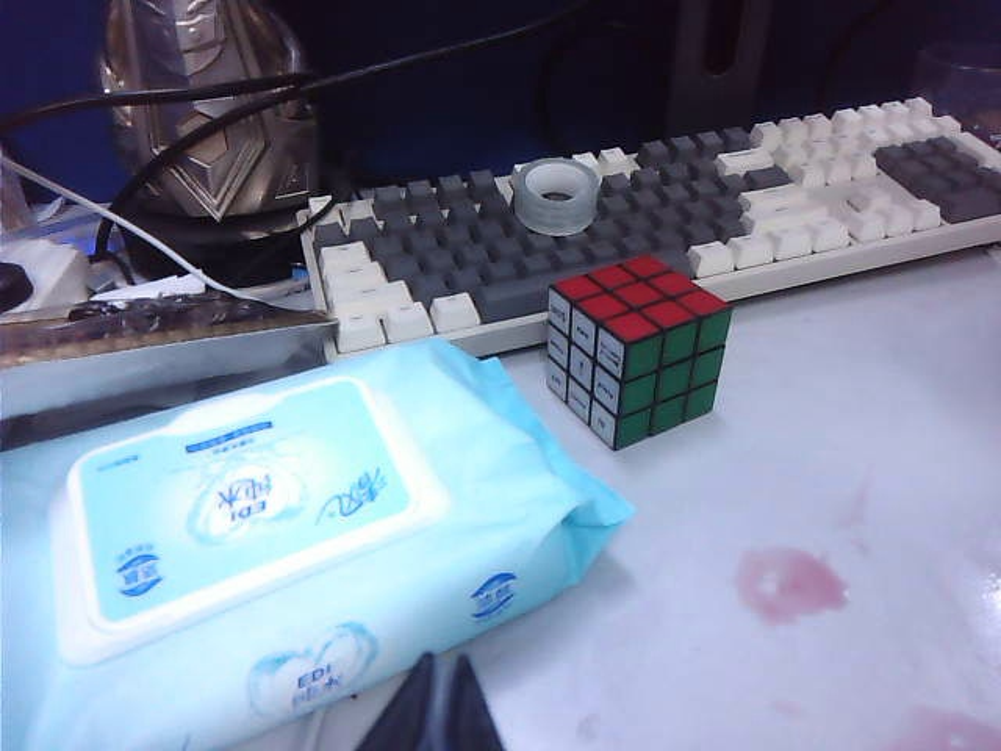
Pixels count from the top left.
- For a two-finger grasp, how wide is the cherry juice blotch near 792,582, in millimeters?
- 37 millimeters
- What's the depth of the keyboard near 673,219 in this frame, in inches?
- 15.7 inches
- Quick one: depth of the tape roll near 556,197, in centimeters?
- 41.1 centimeters
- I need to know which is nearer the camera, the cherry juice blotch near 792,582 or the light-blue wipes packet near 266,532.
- The light-blue wipes packet
